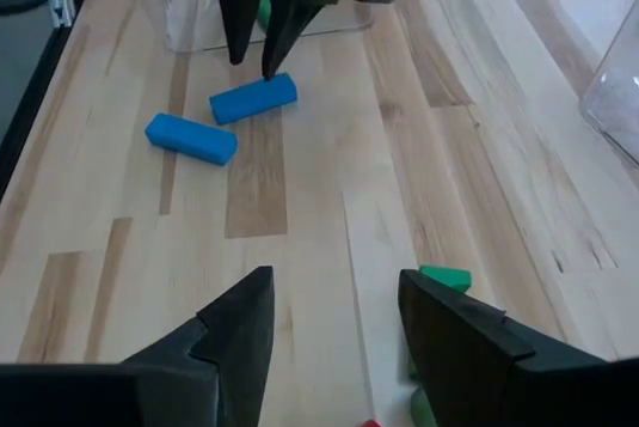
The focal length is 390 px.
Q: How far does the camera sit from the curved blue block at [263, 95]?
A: 13.4 in
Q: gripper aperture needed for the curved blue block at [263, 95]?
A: 1.1 in
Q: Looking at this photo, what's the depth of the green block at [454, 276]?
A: 8.9 in
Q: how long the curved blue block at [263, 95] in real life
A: 3.0 in
